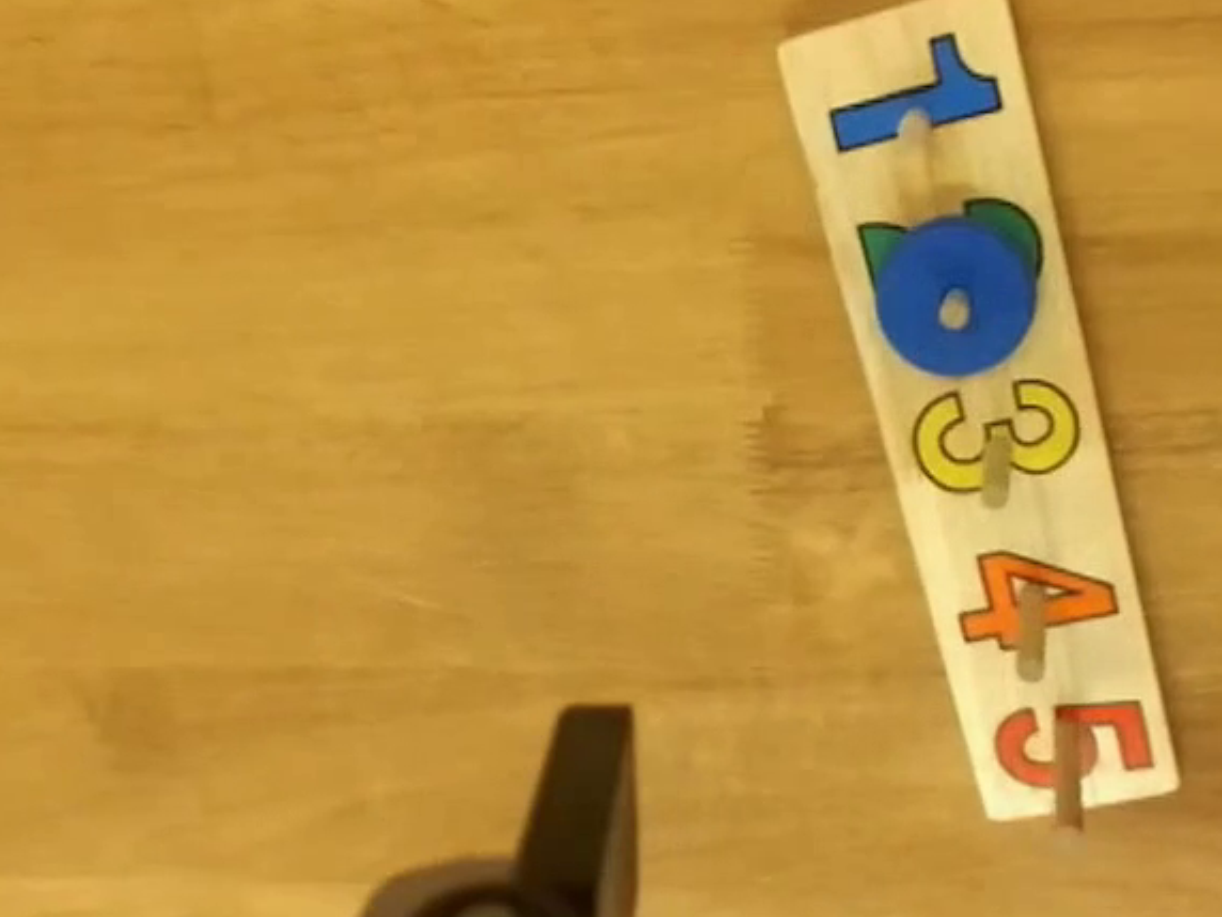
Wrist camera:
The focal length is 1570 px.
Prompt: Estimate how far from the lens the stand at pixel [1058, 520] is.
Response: From the viewpoint of this photo, the stand at pixel [1058, 520] is 0.406 m away.

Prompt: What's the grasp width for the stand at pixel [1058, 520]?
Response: In reality, the stand at pixel [1058, 520] is 0.054 m wide.

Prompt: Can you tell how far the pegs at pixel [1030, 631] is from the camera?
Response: Relative to the camera, the pegs at pixel [1030, 631] sits at a depth of 0.416 m.

